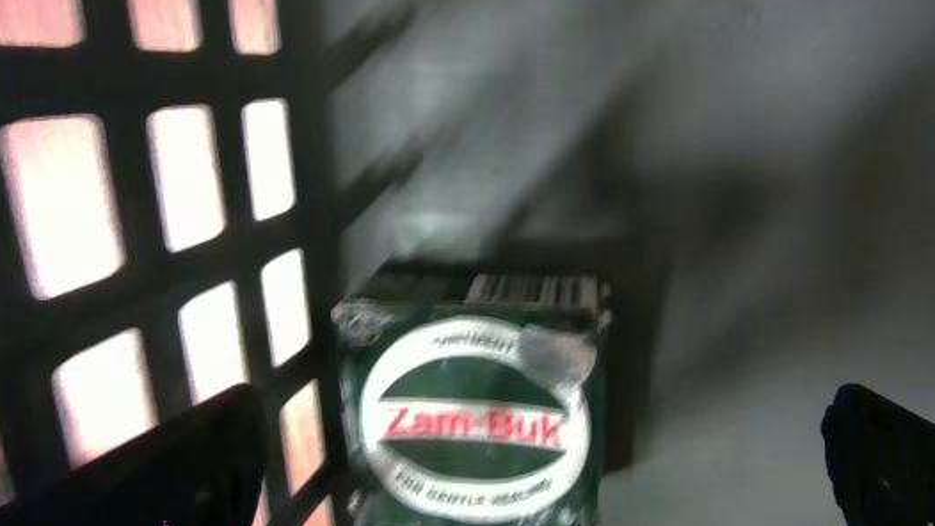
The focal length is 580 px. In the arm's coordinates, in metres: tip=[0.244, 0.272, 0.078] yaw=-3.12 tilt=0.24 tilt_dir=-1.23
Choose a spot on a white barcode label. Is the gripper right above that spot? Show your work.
White barcode label: pixel (495, 288)
Where the gripper would land: (549, 334)
Offset right in the picture ≈ -0.014 m
Offset up in the picture ≈ 0.004 m
Picture right, in the arm's axes = (cos(yaw), sin(yaw)) = (cos(-3.12), sin(-3.12)) = (-1.000, -0.022)
Picture up, in the arm's axes = (-sin(yaw), cos(yaw)) = (0.022, -1.000)
Move = offset right × picture right + offset up × picture up = -0.014 × (-1.000, -0.022) + 0.004 × (0.022, -1.000) = (0.014, -0.004) m
Goal = tip + move = (0.244, 0.272) + (0.014, -0.004) = (0.258, 0.268) m
Length of the move = √(0.014² + (-0.004)²) = 0.015 m
Lined up (within 0.02 m)? 0.015 < 0.02, so yes
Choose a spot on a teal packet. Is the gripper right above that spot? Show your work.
Teal packet: pixel (471, 347)
Where the gripper would land: (549, 334)
Offset right in the picture ≈ -0.017 m
Offset up in the picture ≈ -0.004 m
Picture right, in the arm's axes = (cos(yaw), sin(yaw)) = (cos(-3.12), sin(-3.12)) = (-1.000, -0.022)
Picture up, in the arm's axes = (-sin(yaw), cos(yaw)) = (0.022, -1.000)
Move = offset right × picture right + offset up × picture up = -0.017 × (-1.000, -0.022) + (-0.004) × (0.022, -1.000) = (0.017, 0.004) m
Goal = tip + move = (0.244, 0.272) + (0.017, 0.004) = (0.261, 0.276) m
Length of the move = √(0.017² + 0.004²) = 0.017 m
Lined up (within 0.02 m)? 0.017 < 0.02, so yes
